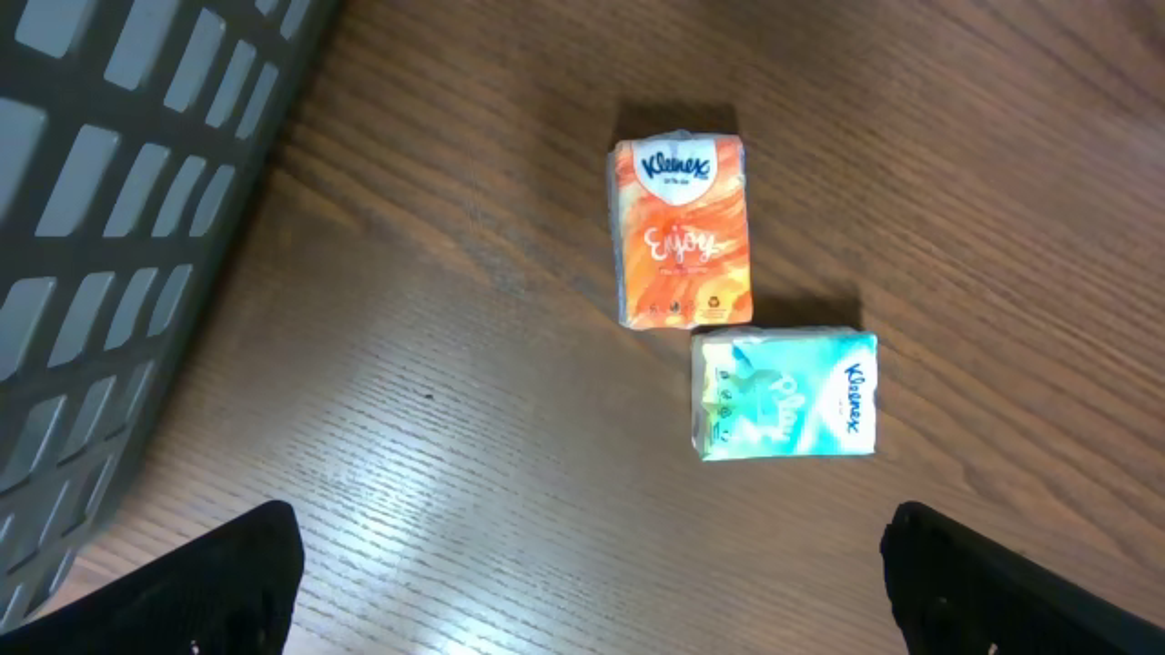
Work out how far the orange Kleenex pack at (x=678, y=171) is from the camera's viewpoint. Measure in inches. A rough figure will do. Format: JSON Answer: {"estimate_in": 9}
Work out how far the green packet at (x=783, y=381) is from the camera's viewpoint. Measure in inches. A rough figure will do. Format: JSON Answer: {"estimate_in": 9}
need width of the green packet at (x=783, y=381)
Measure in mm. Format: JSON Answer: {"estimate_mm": 51}
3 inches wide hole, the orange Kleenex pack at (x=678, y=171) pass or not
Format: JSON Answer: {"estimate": true}
